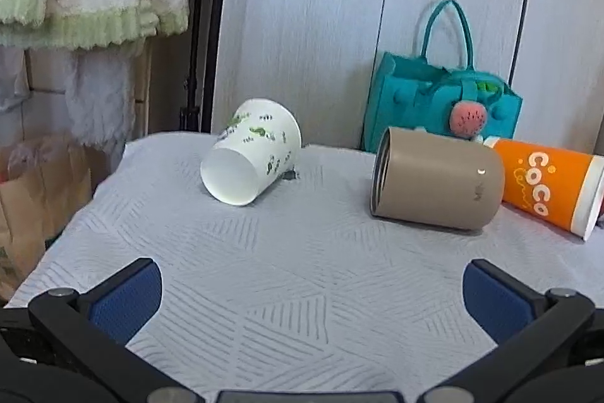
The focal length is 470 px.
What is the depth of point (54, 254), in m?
0.267
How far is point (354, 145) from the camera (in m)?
1.077
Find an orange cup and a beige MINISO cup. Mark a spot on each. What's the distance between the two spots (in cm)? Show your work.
Orange cup: at (559, 186), depth: about 39.8 cm
Beige MINISO cup: at (429, 180), depth: about 36.2 cm
Difference across the image: about 14.2 cm
Depth difference = 39.8 - 36.2 = 3.6 cm
Straight-line distance = sqrt(difference across the image^2 + depth difference^2) = sqrt(14.2^2 + 3.6^2) = 14.6 cm
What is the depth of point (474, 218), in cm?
37.0
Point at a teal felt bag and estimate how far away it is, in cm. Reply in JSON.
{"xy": [412, 92], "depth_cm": 84.5}
